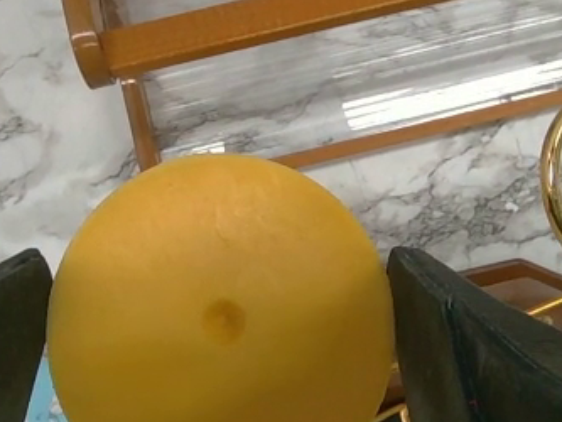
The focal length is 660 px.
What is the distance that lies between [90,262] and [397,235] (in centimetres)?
31.6

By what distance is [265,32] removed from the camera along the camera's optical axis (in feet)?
0.909

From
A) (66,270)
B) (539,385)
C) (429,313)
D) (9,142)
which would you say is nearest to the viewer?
(539,385)

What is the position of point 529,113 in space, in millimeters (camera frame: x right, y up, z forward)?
(165, 65, 444)

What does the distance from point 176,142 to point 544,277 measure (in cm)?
25.0

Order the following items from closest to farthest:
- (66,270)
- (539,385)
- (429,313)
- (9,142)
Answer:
(539,385), (429,313), (66,270), (9,142)

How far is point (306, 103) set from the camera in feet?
1.438

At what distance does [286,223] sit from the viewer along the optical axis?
0.141m

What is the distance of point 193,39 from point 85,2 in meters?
0.046

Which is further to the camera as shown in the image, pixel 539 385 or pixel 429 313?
pixel 429 313

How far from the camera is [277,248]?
0.456ft

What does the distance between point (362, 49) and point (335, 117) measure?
0.050m

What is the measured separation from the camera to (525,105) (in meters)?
0.436

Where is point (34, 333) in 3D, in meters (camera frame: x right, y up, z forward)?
(-0.050, -0.025, 0.132)

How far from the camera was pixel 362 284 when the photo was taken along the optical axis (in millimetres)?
140

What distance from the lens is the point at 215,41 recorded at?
276 millimetres

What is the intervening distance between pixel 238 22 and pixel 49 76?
0.677 feet

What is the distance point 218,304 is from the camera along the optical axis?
0.137m

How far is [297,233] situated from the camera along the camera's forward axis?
0.140 m

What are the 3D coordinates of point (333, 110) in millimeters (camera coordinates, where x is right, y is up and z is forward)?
(34, 67, 439)

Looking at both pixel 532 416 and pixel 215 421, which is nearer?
pixel 532 416

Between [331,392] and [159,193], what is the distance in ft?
0.181

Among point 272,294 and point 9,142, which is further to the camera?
point 9,142
